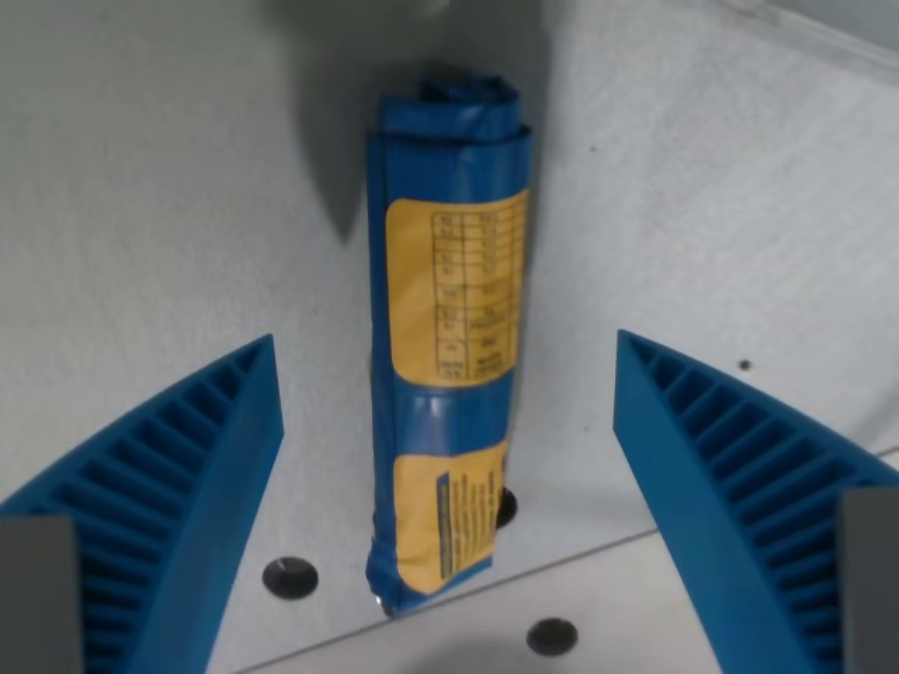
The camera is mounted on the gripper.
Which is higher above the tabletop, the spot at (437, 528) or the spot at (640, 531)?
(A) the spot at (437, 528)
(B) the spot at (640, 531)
A
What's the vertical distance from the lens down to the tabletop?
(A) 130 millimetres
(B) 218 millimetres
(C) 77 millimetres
B
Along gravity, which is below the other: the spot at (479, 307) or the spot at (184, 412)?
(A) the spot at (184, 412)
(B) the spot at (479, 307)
B
